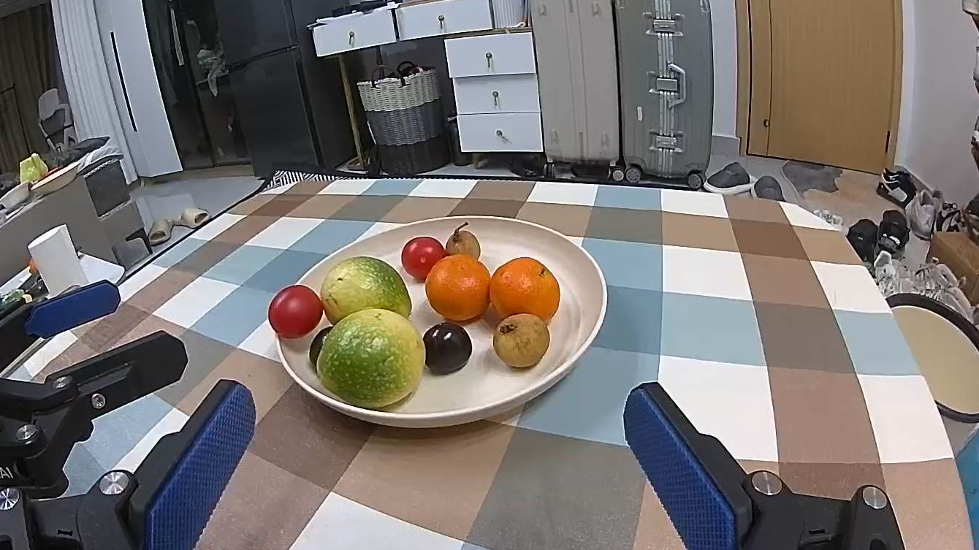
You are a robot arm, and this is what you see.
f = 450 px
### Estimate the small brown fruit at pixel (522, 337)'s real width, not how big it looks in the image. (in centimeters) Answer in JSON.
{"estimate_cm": 3}

